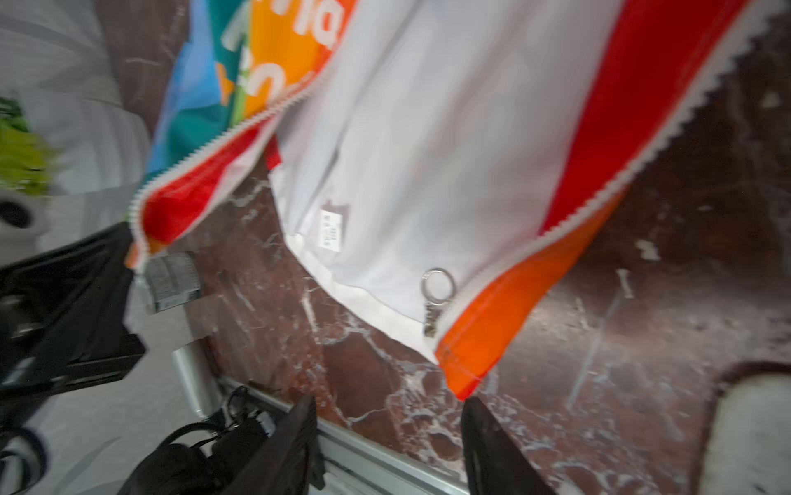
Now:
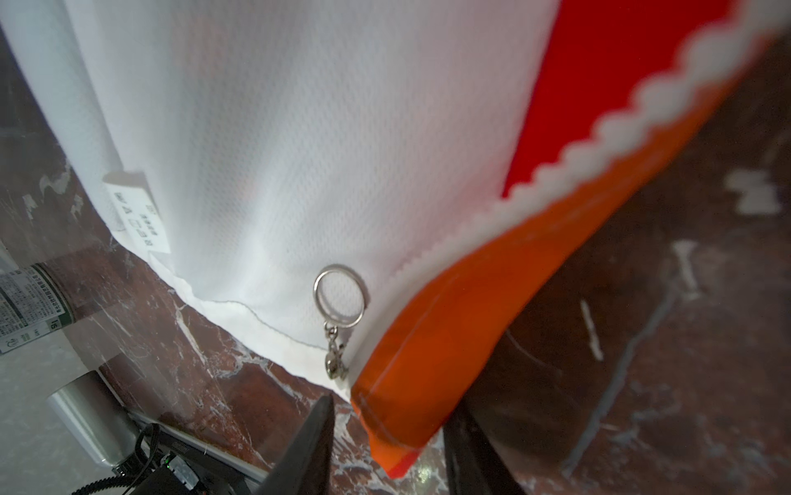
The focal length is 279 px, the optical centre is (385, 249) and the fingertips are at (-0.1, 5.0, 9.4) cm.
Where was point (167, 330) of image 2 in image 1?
[290, 306]
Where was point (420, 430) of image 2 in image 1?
[482, 366]
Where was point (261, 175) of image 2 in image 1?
[408, 214]
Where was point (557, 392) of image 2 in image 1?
[563, 349]
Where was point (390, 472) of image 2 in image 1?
[459, 395]
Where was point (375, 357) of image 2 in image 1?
[456, 326]
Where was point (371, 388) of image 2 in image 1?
[452, 344]
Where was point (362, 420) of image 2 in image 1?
[440, 369]
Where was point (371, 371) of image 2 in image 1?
[452, 335]
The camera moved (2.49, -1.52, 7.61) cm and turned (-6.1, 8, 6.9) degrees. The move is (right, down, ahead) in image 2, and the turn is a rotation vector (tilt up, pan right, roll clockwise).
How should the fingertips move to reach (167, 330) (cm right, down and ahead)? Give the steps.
In image 1: (290, 306)
Lens distortion: small
Without the rotation = (290, 306) rotated by (6.1, -8, -6.9) degrees = (253, 292)
Disparity in x = 253 - 167 = 86 px
Pixels from centre = 253 - 385 = -132 px
Depth = (focal length * move right - pixels from centre * move ahead) / disparity = (279 * 2.49 - (-132) * 7.61) / 86 = (694.71 - (-1004.52)) / 86 = 1699.23 / 86 = 19.8 cm
Right of the camera ≈ -15.5 cm
Down from the camera ≈ 5.4 cm
From the fingertips = (right, down, depth) - fingertips = (-15.5, 5.4, 19.8) - (-0.1, 5.0, 9.4) = (-15.4, 0.4, 10.4) cm
Between the fingers? no
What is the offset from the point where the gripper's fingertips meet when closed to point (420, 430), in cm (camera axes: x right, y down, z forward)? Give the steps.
In image 1: (482, 366)
Lens distortion: small
Without the rotation = (482, 366) rotated by (6.1, -8, -6.9) degrees = (448, 320)
Disparity in y = 320 - 430 = -110 px
Pixels from centre = 320 - 249 = 71 px
Depth = (focal length * move down - pixels from centre * move ahead) / disparity = (279 * (-1.52) - 71 * 7.61) / (-110) = (-424.08 - 540.31) / (-110) = -964.39 / (-110) = 8.8 cm
Right of the camera ≈ 1.1 cm
Down from the camera ≈ 5.3 cm
From the fingertips = (right, down, depth) - fingertips = (1.1, 5.3, 8.8) - (-0.1, 5.0, 9.4) = (1.2, 0.3, -0.6) cm
Between the fingers? yes
